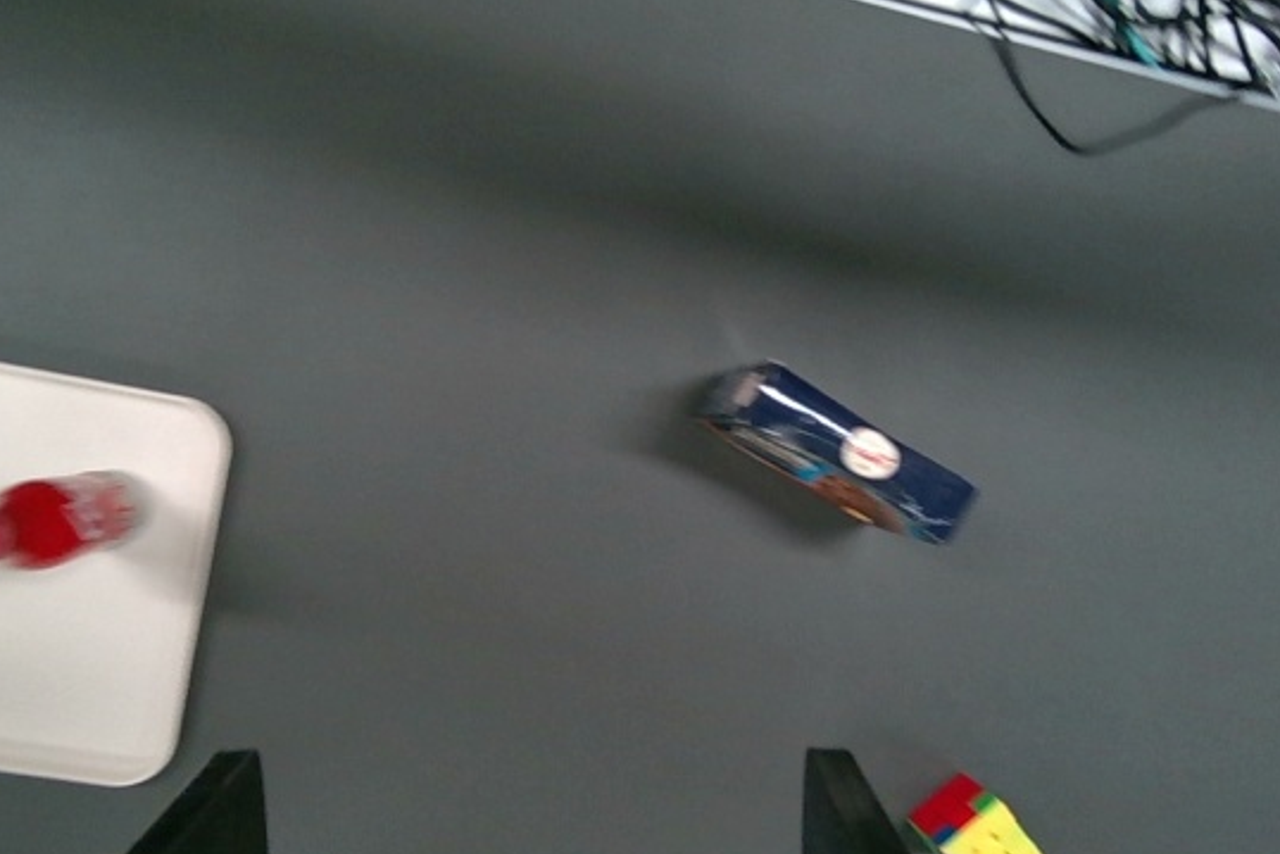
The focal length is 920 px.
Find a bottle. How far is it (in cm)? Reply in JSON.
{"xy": [44, 522], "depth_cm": 49.2}
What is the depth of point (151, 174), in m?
0.624
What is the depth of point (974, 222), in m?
0.695
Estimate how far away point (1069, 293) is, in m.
0.706
